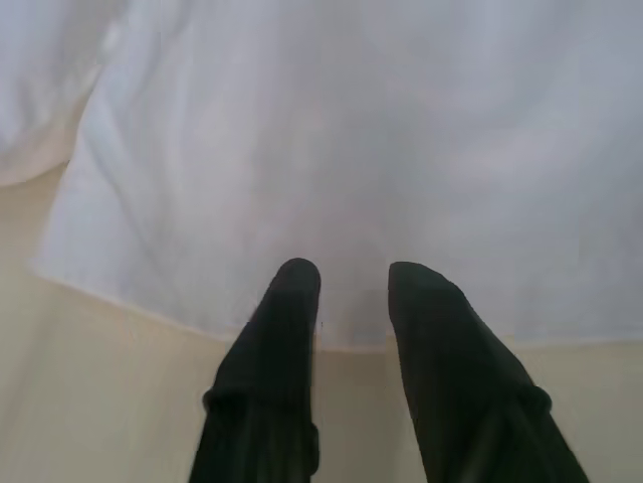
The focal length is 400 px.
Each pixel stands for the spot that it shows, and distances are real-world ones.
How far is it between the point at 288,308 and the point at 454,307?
3.1 cm

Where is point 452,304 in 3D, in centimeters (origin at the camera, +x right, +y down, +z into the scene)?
(2.5, 1.2, 7.5)

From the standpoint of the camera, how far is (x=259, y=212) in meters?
0.130

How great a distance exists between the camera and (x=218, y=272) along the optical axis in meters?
0.126

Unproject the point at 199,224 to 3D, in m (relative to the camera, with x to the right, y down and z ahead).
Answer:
(-0.040, -0.006, 0.130)

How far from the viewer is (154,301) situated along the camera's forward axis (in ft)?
0.407

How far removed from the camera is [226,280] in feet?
0.408

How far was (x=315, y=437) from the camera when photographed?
0.222ft

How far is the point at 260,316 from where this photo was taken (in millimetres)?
73

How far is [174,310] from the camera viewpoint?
12.2cm

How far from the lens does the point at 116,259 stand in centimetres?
12.8

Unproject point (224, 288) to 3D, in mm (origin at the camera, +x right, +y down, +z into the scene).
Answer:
(-30, 14, 123)

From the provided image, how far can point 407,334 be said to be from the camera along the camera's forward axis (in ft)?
0.258
